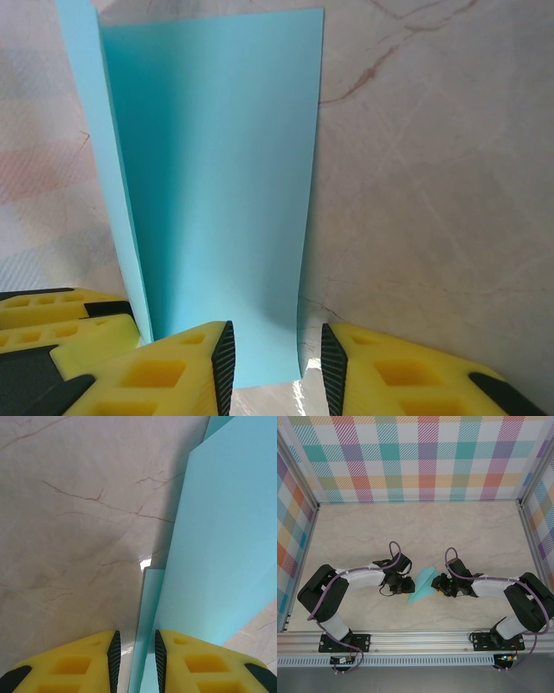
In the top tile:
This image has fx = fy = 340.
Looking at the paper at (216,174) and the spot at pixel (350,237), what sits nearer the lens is the spot at pixel (350,237).
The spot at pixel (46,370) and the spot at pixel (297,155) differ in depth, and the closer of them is the spot at pixel (297,155).
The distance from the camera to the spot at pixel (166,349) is 7.2 cm.
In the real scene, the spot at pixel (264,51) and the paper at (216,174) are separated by 3.7 cm, point to point.
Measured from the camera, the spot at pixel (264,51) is 7.4 cm away.
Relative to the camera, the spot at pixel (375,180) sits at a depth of 6.8 cm.
